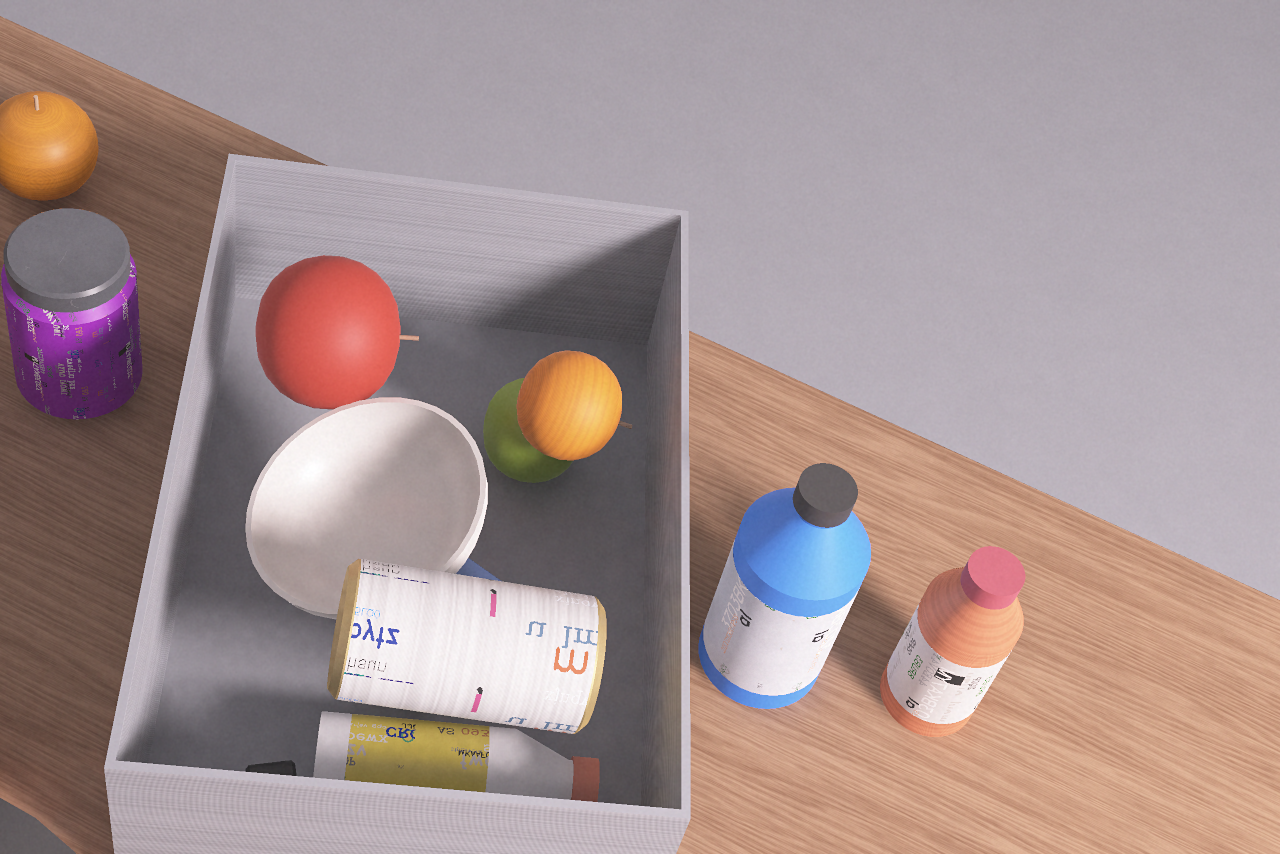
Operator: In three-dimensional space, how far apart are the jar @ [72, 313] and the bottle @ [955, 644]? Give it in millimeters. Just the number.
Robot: 495
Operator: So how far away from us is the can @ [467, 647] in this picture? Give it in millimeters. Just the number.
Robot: 875
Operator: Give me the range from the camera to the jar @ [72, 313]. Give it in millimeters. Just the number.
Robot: 1019
